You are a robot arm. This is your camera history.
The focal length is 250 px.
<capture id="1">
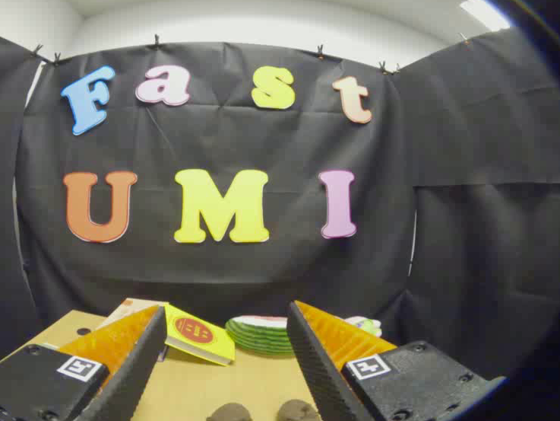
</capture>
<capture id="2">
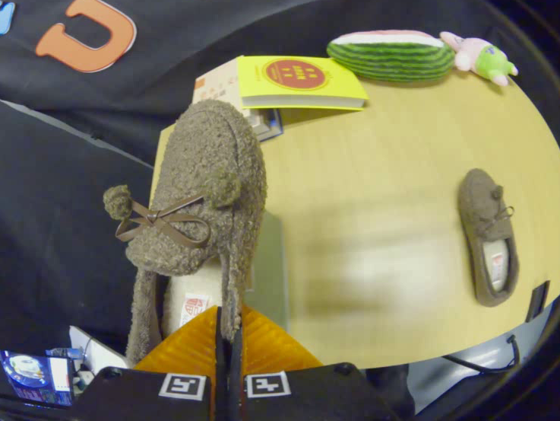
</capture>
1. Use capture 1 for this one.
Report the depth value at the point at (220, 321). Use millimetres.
884
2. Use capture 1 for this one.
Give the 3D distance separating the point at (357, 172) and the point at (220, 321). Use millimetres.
906
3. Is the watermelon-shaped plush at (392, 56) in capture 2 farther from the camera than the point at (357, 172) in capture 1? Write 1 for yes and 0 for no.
0
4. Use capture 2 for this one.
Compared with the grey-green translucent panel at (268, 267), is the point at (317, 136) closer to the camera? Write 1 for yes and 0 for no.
0
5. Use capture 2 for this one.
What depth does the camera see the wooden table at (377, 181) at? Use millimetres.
431
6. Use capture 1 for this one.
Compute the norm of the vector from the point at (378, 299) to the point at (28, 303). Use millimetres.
1692
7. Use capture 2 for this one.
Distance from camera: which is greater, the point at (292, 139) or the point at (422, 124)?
point at (292, 139)
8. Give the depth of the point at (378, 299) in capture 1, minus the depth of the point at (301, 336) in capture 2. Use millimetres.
678
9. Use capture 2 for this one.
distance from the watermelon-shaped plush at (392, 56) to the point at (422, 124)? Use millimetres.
168
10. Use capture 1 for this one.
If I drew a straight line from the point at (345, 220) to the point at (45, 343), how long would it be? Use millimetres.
1285
